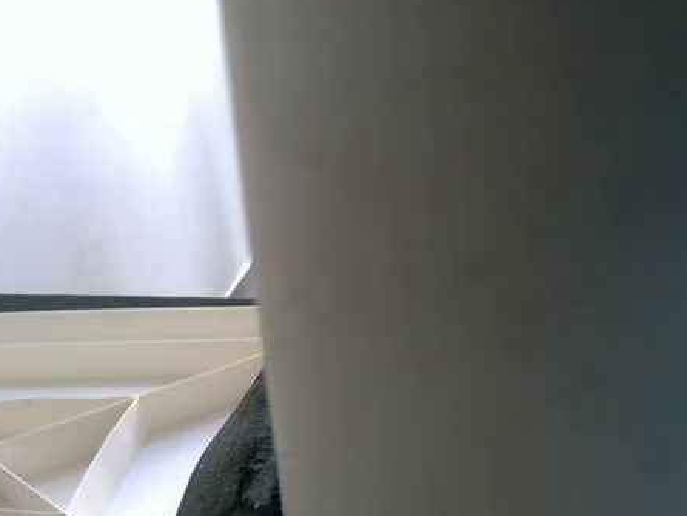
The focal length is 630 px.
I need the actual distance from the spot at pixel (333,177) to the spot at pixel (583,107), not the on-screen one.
2.2 cm

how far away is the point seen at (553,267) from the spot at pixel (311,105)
2.4 cm

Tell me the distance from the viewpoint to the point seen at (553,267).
4.8 cm

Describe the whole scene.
A large, blurry grey surface very close to the camera fills most of the view and darkens toward the right. On the left, a cream-colored structure with thin crossing walls sits below a bright, whitish area. A dark, textured object is partly visible at the bottom, next to the grey surface.

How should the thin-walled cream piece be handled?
Gently, without bending its thin walls

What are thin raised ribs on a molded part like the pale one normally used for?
Stiffening and strengthening it

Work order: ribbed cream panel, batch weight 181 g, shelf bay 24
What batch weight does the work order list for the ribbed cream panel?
181 g

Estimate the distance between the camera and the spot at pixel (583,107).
4.4 cm

